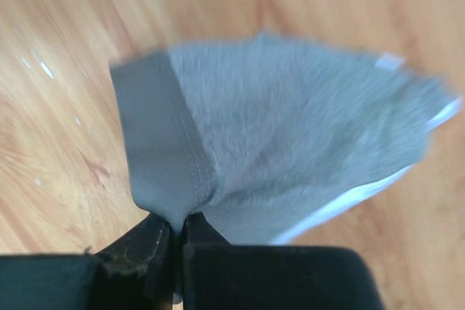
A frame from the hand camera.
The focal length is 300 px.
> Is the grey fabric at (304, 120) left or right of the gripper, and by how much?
88 millimeters right
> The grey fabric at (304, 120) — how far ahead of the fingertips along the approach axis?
84 millimeters
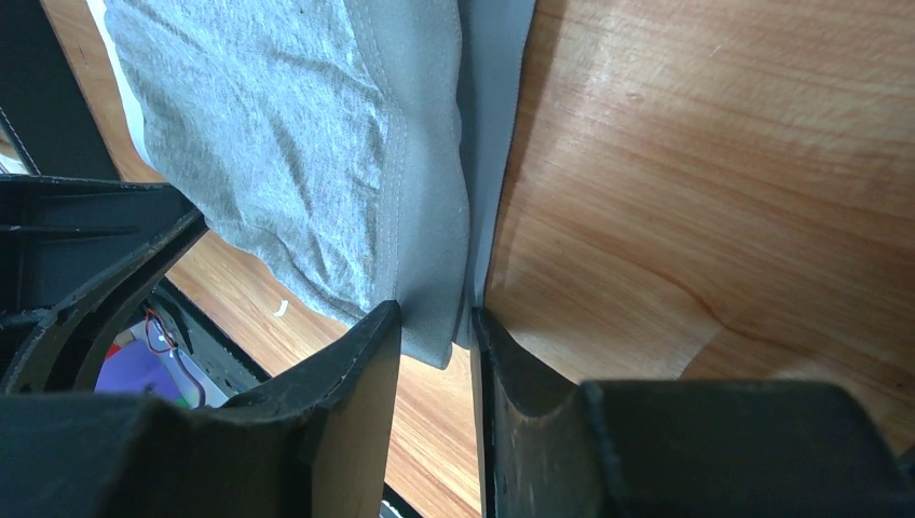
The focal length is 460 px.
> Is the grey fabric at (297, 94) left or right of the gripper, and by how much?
44 millimeters left
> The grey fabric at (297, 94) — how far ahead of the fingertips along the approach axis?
53 millimeters
